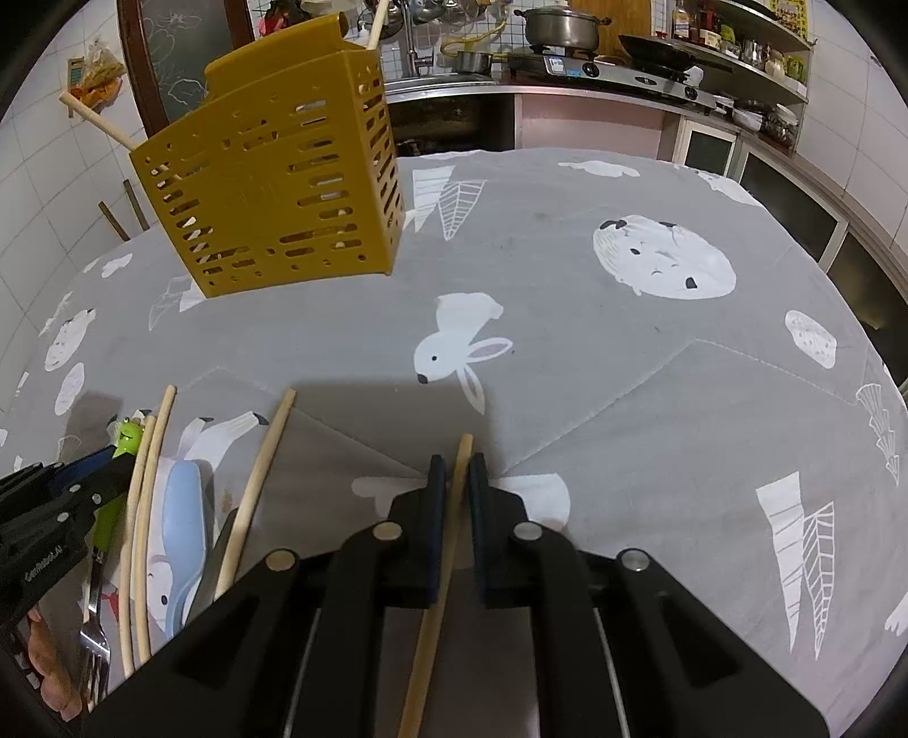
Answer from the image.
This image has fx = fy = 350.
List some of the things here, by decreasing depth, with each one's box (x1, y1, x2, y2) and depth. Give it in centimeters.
1. yellow plastic basket: [131, 15, 403, 297], 14.1 cm
2. light blue spoon: [162, 461, 207, 639], 10.1 cm
3. metal knife: [186, 508, 238, 623], 9.2 cm

